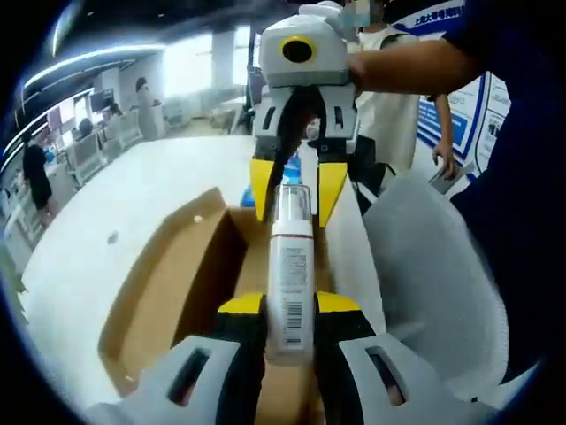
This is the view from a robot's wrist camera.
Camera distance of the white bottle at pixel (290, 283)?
Around 10.0 centimetres.
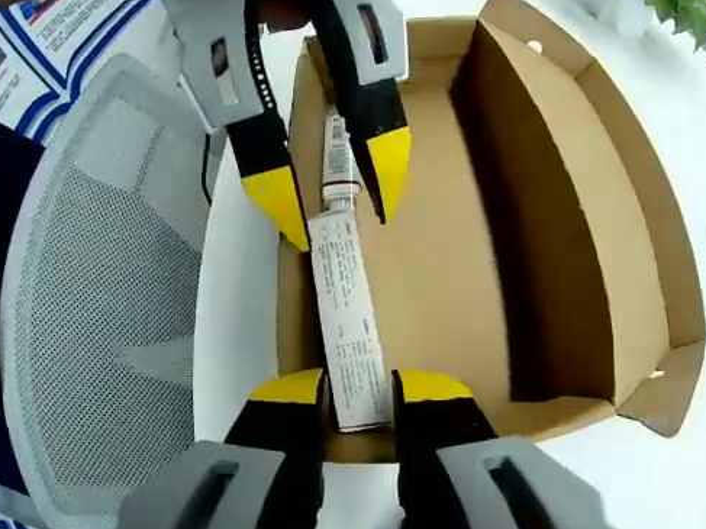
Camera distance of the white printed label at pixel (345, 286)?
Around 15.4 centimetres.
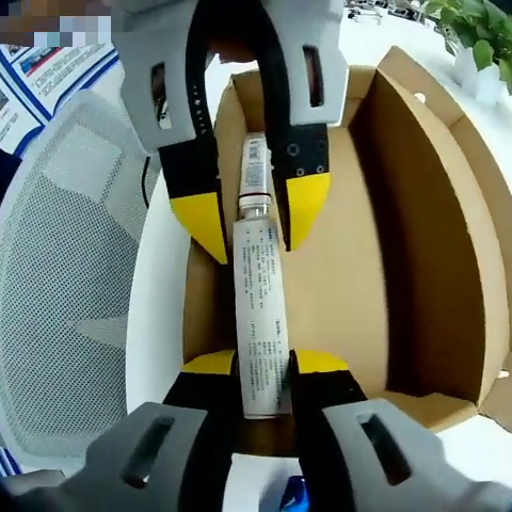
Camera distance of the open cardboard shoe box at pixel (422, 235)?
Around 13.3 centimetres.
